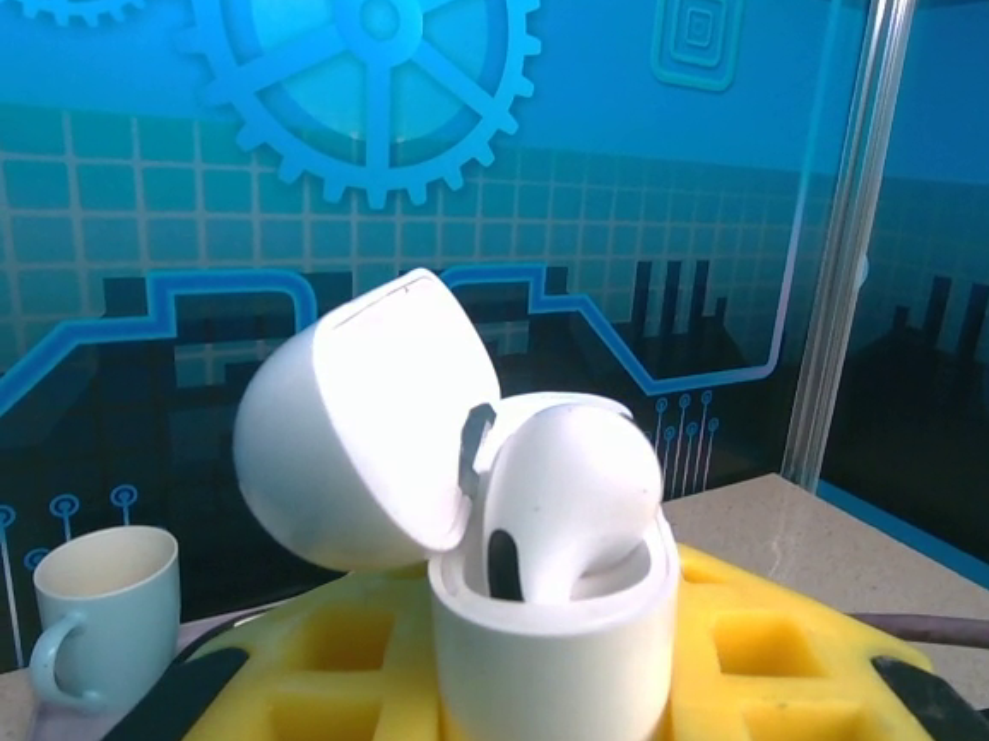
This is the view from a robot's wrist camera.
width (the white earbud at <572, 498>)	15 mm.
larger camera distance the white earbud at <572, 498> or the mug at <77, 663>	The mug.
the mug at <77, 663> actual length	118 mm.
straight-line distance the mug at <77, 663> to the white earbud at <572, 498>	524 mm.
